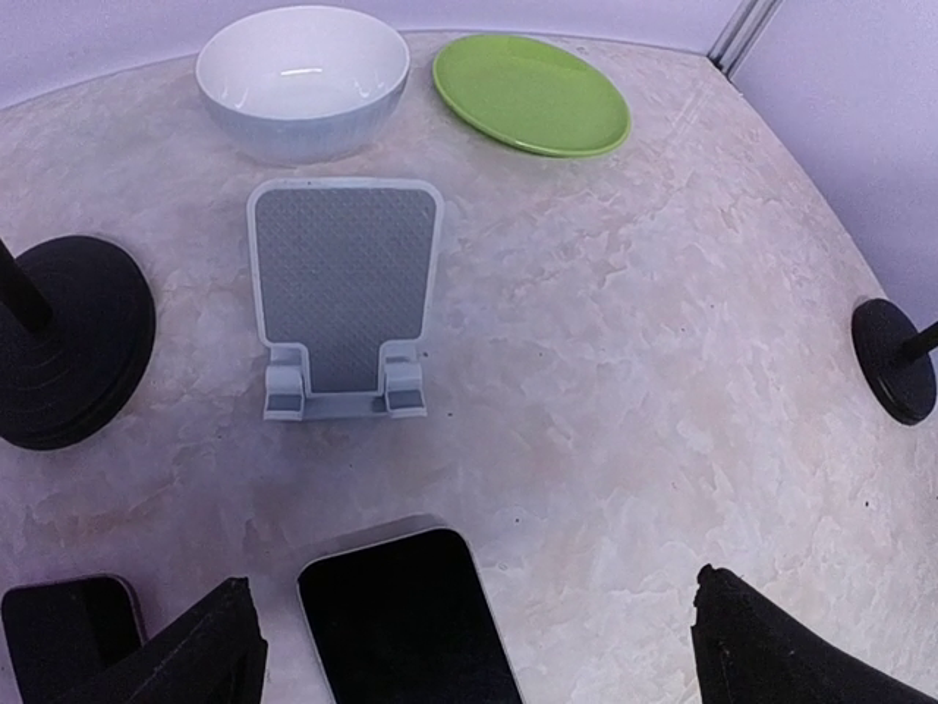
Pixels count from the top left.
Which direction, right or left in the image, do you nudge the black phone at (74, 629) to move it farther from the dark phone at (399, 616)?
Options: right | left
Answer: left
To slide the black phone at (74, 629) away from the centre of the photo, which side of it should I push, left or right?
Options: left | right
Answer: right
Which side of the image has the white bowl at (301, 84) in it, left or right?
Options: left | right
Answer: left
